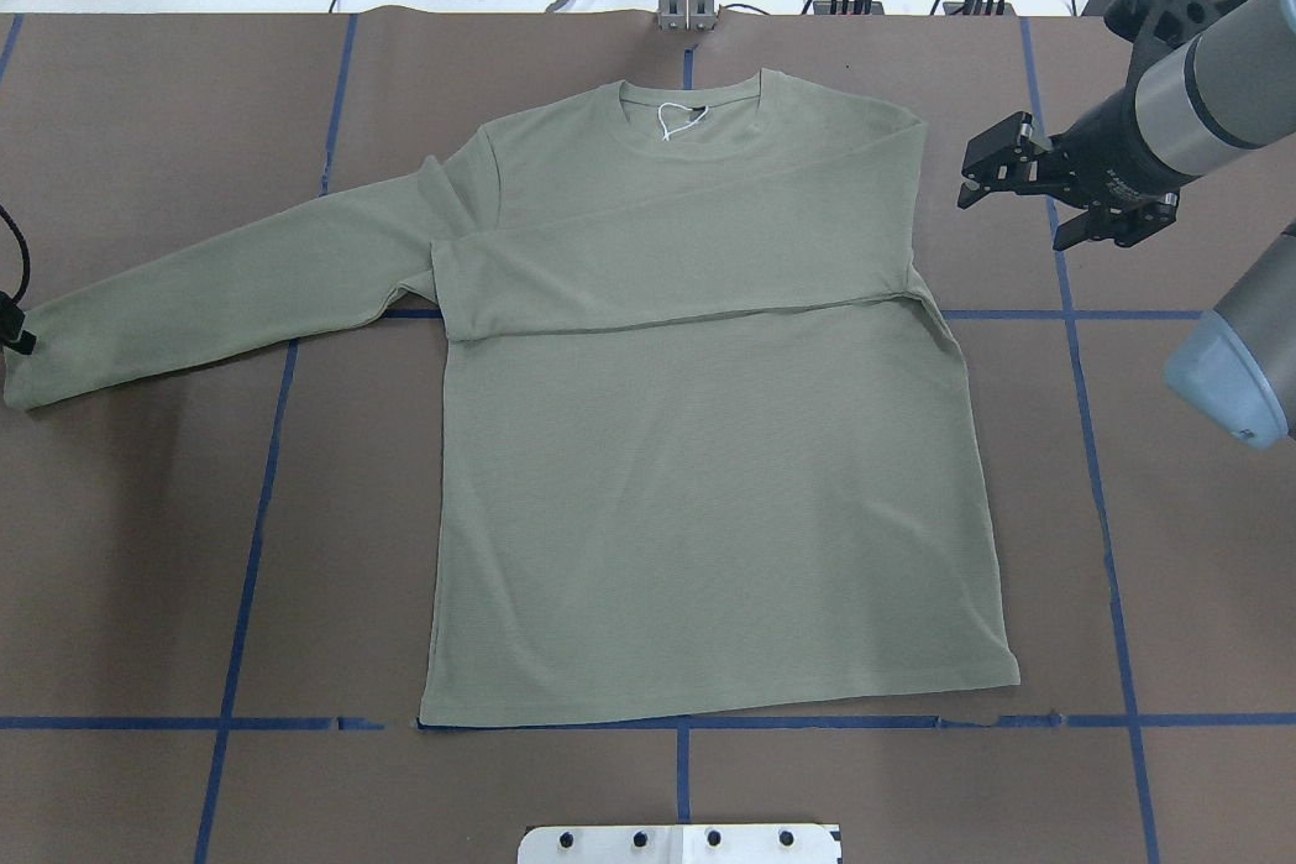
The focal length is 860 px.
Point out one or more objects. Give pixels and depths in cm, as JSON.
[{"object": "olive green long-sleeve shirt", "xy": [702, 448], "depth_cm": 85.0}, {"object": "aluminium frame post", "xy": [686, 1], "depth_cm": 99.2}]
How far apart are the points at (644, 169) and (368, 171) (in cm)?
30.4
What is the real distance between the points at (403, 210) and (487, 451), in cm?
29.5
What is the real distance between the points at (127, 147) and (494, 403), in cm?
53.9
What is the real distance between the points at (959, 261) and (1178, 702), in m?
0.47
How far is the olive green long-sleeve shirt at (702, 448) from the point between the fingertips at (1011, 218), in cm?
35.0
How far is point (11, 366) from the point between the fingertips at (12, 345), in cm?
3.2
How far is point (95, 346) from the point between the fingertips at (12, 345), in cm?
8.5
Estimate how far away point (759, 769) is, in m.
0.75
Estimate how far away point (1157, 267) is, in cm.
93.1
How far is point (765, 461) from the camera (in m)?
0.84
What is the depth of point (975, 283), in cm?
91.8
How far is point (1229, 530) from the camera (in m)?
0.82
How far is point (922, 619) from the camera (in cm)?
78.9
